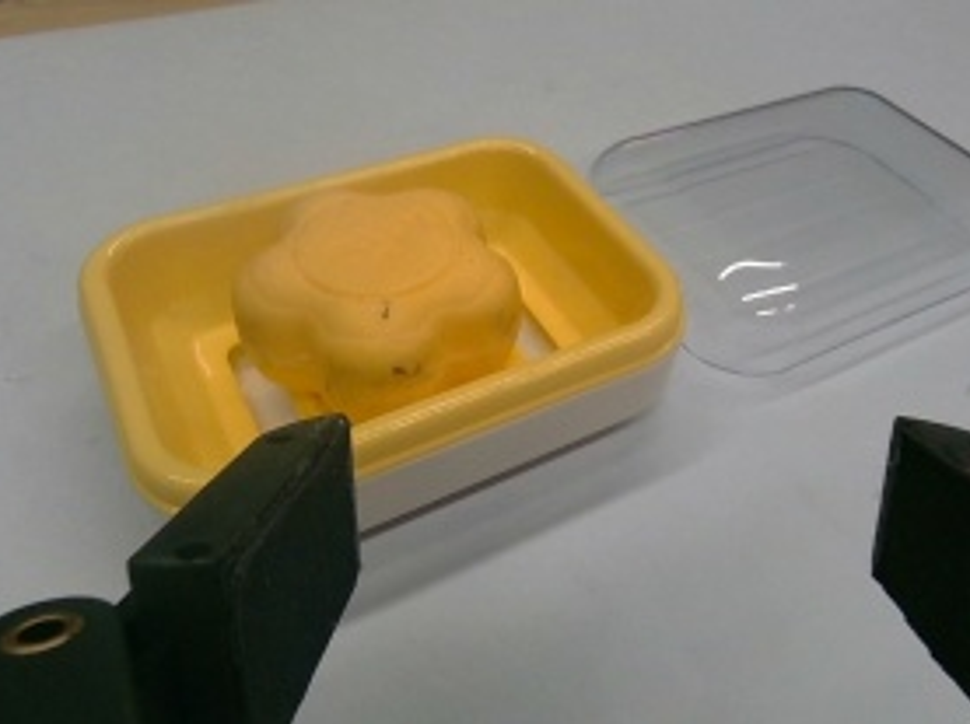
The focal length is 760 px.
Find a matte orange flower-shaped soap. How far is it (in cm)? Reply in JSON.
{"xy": [376, 299], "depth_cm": 16.1}
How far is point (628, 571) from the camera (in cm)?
17.7
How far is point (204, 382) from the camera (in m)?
0.192
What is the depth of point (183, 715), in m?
0.067
